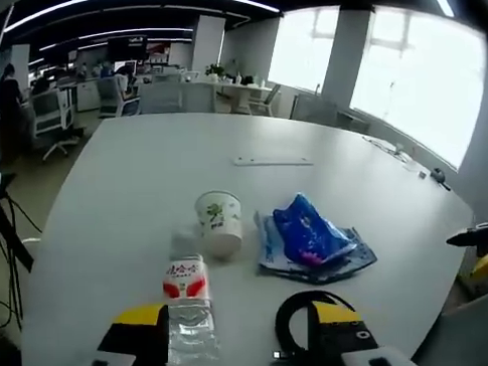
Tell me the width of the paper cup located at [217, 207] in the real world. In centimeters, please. 5.5 cm.
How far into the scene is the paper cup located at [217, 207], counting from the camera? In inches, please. 11.5 in.
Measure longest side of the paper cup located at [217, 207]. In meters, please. 0.095 m.
